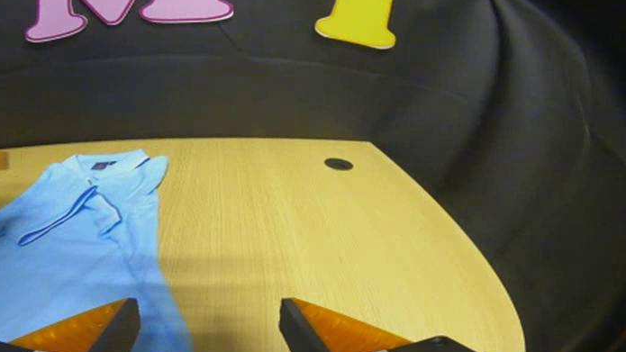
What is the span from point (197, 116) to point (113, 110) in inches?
7.50

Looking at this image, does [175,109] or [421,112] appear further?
[421,112]

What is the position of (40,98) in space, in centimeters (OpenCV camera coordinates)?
(-54.6, -23.0, 33.4)

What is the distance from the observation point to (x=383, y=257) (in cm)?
33.6

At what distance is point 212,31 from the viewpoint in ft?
1.315

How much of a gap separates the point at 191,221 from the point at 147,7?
0.426m

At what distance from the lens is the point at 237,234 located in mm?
325

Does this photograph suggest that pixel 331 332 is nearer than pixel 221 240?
Yes

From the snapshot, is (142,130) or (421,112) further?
(421,112)

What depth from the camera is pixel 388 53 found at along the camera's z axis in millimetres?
528

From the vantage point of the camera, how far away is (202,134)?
0.580 metres

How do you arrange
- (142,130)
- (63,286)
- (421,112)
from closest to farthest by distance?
(63,286), (142,130), (421,112)

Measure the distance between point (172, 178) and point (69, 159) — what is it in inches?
9.40

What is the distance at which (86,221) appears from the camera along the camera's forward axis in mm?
268

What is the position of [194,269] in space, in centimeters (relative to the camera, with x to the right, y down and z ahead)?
(-12.2, 11.4, 25.5)

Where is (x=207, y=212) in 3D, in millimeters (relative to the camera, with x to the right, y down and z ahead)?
(-143, 57, 350)

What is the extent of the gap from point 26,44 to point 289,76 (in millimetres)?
560

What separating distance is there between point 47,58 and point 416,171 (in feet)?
3.047

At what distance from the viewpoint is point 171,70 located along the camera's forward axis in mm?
435

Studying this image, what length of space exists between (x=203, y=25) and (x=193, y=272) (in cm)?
45.3

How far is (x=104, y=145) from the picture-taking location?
482 mm

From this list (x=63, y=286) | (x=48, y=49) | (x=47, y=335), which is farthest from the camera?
(x=48, y=49)

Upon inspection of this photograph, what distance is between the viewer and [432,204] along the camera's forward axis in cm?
49.9
